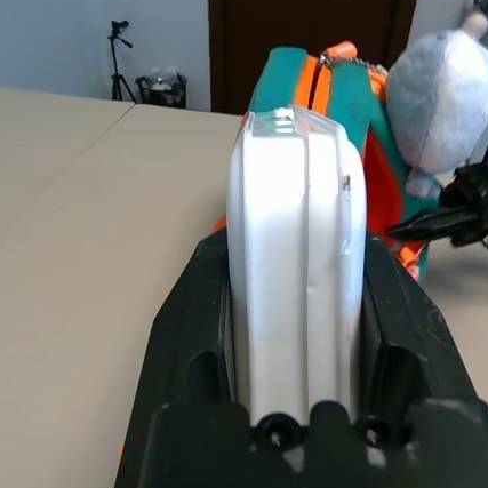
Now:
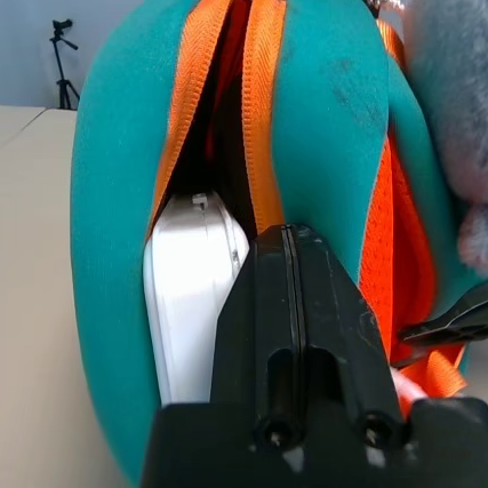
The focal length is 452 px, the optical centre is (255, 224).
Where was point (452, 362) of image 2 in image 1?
[410, 262]
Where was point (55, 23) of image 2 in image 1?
[113, 23]
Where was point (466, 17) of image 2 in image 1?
[402, 97]
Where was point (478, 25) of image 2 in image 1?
[405, 100]
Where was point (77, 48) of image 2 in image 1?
[131, 46]
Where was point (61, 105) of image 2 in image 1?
[114, 97]
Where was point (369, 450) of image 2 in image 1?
on the gripper
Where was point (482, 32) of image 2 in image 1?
[407, 103]
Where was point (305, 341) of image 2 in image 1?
on the gripper
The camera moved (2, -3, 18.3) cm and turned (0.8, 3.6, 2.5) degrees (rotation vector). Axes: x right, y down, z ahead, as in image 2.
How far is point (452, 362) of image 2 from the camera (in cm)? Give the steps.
Same point in image 1: (410, 262)
Lens distortion: small
With the camera's turn undone = (410, 262) rotated by (-0.8, -3.6, -2.5) degrees = (381, 262)
Parallax in y = 262 - 362 = -100 px
Pixels from centre = 262 - 224 = 38 px
Depth = (focal length * move down - pixels from centre * move ahead) / parallax = (452 * (-3) - 38 * 18.3) / (-100) = (-1356 - 695.4) / (-100) = -2051.4 / (-100) = 20.5 cm
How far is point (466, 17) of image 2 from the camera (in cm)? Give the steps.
Same point in image 1: (402, 97)
Lens distortion: small
With the camera's turn undone = (402, 97) rotated by (-0.8, -3.6, -2.5) degrees = (365, 100)
Parallax in x = 365 - 466 = -101 px
Pixels from centre = 365 - 255 = 110 px
Depth = (focal length * move right - pixels from centre * move ahead) / parallax = (452 * 2 - 110 * 18.3) / (-101) = (904 - 2013) / (-101) = -1109 / (-101) = 11.0 cm
